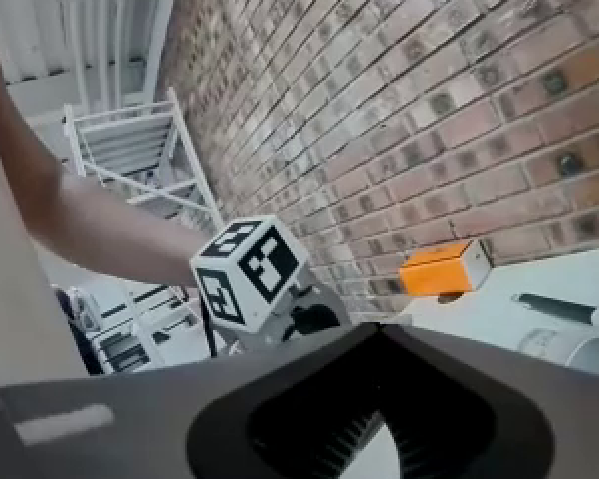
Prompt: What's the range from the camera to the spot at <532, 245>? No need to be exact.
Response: 44 centimetres

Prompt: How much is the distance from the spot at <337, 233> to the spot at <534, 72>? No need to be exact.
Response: 69 centimetres

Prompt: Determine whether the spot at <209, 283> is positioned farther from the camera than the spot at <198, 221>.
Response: No

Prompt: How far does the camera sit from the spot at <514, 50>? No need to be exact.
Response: 32 centimetres

